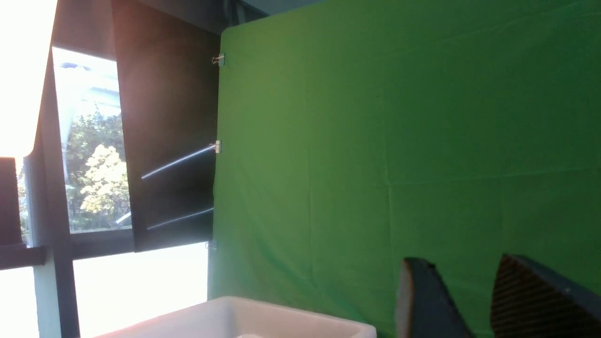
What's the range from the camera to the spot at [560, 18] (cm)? 67.4cm
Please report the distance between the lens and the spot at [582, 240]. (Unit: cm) 62.7cm
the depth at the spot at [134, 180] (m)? 1.204m
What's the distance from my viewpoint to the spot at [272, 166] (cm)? 99.9cm
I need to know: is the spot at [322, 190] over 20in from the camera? Yep
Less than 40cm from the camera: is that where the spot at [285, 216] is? Nope
